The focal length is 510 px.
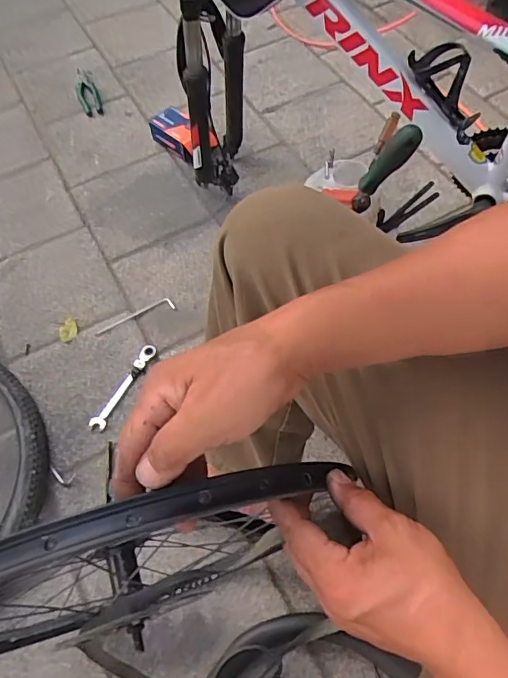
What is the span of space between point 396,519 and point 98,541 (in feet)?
0.658

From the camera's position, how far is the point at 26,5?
4.913 ft

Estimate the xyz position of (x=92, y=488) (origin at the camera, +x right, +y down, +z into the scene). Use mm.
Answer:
(-260, 241, 827)

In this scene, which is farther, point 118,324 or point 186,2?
point 118,324

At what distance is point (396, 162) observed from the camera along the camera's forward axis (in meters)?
0.633

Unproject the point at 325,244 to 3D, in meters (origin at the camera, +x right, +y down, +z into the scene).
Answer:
(0.056, -0.074, 0.405)

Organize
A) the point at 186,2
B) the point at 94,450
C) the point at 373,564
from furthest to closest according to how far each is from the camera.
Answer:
the point at 94,450 > the point at 186,2 > the point at 373,564

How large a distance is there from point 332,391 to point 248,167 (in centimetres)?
84.1

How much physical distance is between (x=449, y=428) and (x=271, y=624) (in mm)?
460

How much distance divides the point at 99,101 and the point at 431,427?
1.214 m

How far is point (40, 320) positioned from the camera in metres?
0.969

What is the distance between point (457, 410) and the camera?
1.265 feet

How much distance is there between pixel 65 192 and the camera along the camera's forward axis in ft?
3.696

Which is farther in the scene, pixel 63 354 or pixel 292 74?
pixel 292 74

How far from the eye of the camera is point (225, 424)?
304mm

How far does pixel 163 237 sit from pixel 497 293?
82.4 centimetres

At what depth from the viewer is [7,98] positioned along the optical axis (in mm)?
1280

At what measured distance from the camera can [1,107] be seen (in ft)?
4.187

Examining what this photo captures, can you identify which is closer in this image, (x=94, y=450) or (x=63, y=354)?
(x=94, y=450)

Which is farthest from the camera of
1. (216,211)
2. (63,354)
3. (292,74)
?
(292,74)

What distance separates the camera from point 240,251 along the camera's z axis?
41.9 centimetres

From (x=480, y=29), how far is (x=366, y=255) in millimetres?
500

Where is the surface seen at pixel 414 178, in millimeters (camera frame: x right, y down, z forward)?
(353, -353, 1128)
